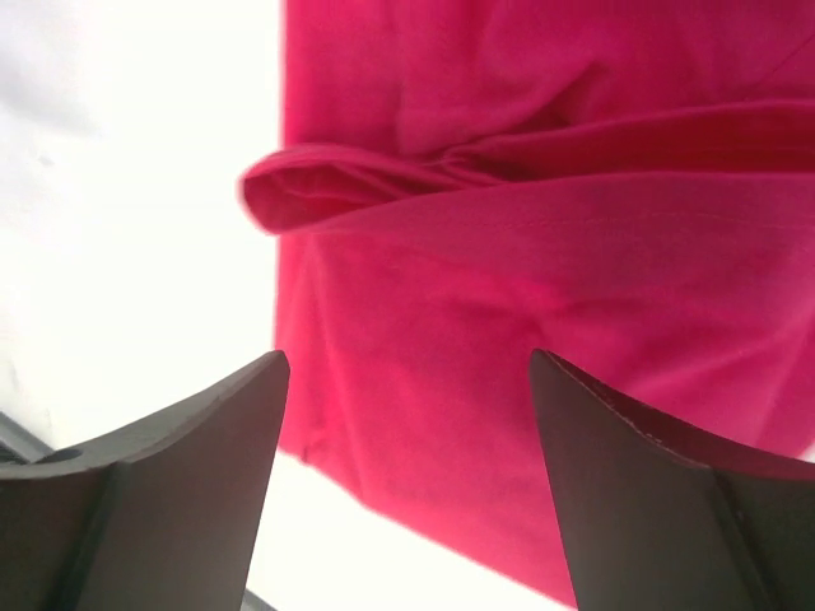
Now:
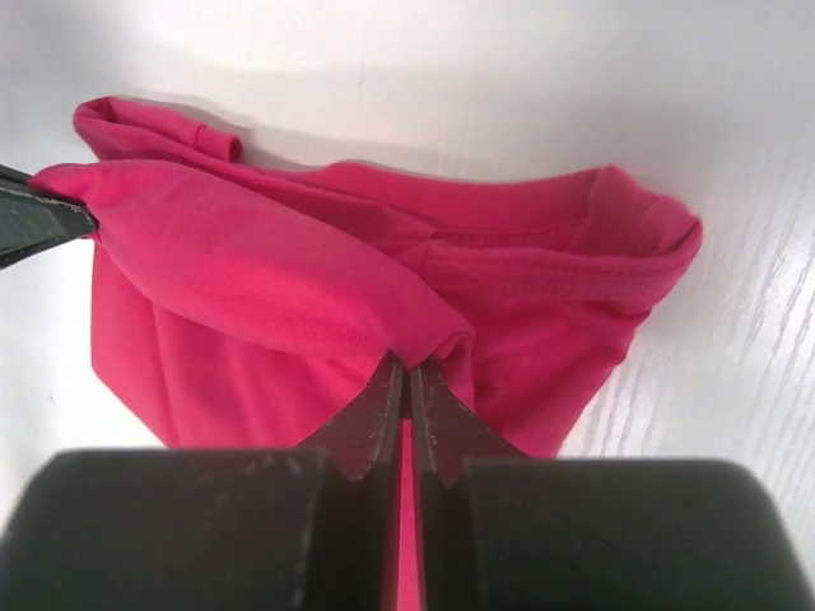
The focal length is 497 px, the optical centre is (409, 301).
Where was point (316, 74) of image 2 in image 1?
out of view
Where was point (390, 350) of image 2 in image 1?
moved
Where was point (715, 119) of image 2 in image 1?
out of view
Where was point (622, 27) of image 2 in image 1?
out of view
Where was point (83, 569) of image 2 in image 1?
on the gripper
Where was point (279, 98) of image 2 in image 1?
out of view
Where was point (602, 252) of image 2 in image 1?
out of view
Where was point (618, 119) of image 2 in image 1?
out of view
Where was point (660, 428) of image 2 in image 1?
out of view
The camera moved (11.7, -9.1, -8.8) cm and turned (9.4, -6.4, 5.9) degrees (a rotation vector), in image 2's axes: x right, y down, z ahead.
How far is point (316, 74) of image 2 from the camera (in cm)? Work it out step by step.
In image 1: out of view, so can't triangulate
Estimated depth ~ 21.7 cm
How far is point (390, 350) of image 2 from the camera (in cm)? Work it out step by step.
In image 1: it moved, so can't triangulate
Estimated depth ~ 14.6 cm
